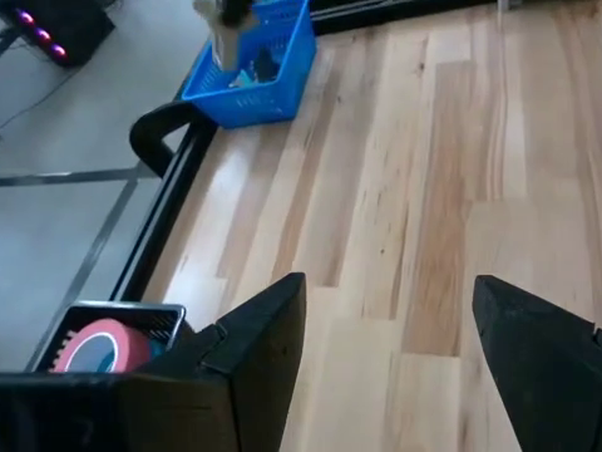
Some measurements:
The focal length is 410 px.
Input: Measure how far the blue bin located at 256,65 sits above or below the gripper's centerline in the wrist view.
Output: Up 72 mm.
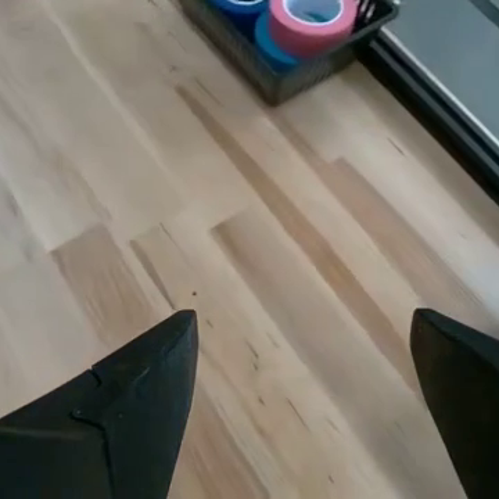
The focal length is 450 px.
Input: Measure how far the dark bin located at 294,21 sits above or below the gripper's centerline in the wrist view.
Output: Up 94 mm.
